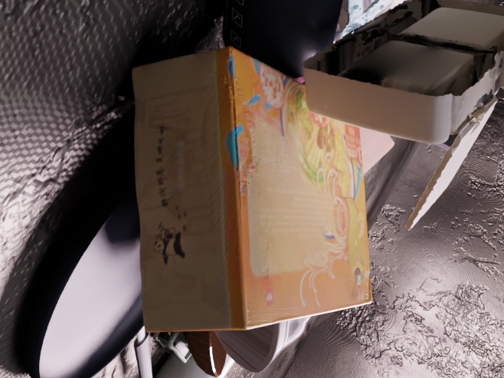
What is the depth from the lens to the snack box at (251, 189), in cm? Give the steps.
Opposite edges: (230, 47), (230, 329)
Actual span across the line of sight ≈ 17.9 cm
Span in pixels = 329 − 47 = 282 px
Focal length ≈ 700 px
Depth = focal length × actual span ÷ span in pixels = 700 × 17.9 ÷ 282 = 44.4 cm
